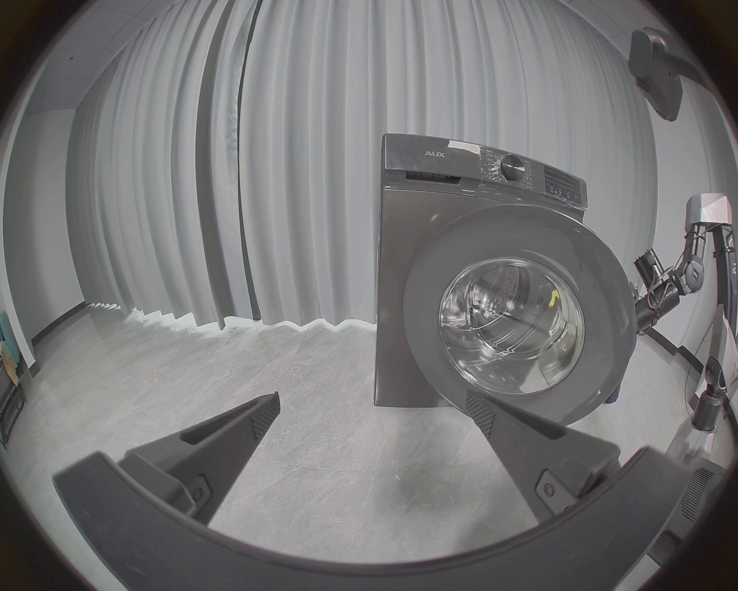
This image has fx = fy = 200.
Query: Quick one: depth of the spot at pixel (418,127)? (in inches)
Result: Around 29.5 inches.
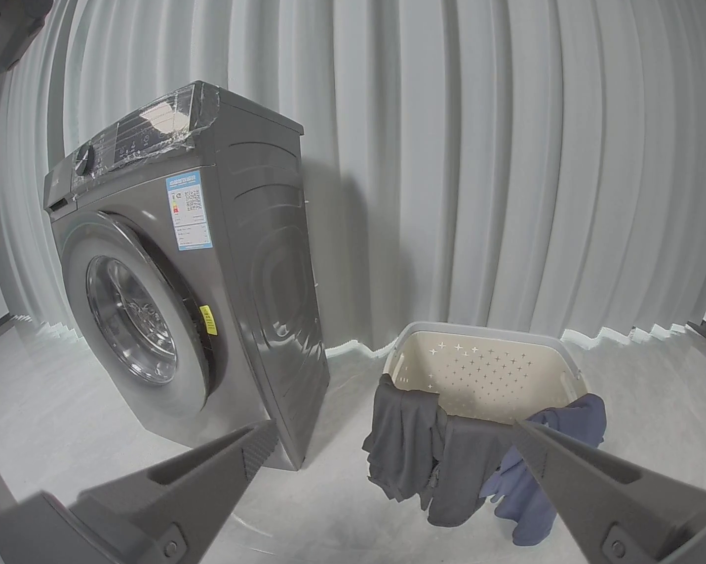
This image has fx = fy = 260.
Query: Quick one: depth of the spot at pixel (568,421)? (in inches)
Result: Around 10.5 inches.
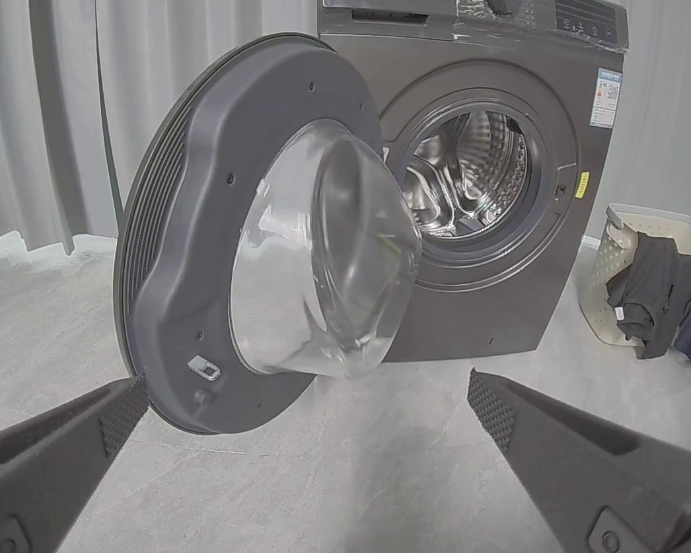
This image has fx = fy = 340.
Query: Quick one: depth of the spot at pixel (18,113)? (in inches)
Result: Around 28.5 inches.
